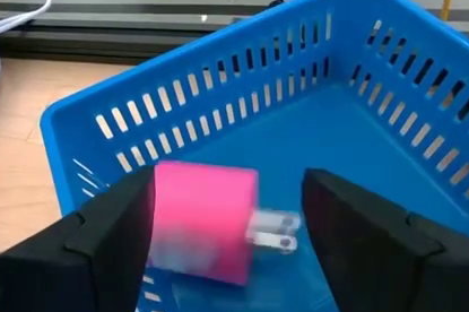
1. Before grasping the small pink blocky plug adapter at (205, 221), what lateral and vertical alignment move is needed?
left by 0.006 m and down by 0.020 m
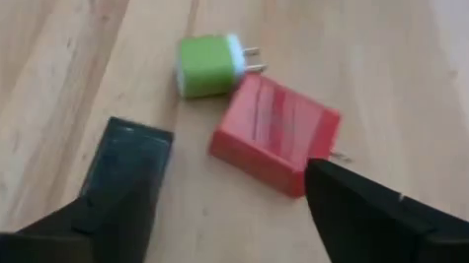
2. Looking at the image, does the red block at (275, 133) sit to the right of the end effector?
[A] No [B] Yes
B
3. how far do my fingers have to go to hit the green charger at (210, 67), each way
left by 0.004 m, up by 0.020 m and forward by 0.070 m
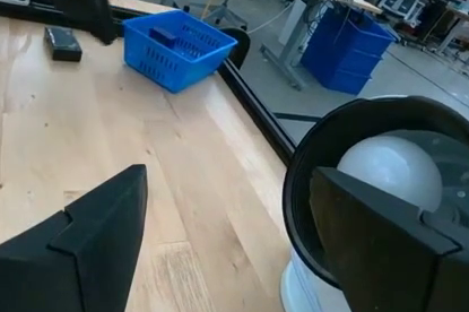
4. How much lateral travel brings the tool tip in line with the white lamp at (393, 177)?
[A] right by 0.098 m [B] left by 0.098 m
A
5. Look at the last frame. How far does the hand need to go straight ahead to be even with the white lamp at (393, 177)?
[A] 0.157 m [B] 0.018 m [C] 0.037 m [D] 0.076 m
D
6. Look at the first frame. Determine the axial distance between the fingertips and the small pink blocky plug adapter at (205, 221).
0.006 m
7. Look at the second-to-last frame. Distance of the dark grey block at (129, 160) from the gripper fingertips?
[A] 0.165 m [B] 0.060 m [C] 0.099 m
B
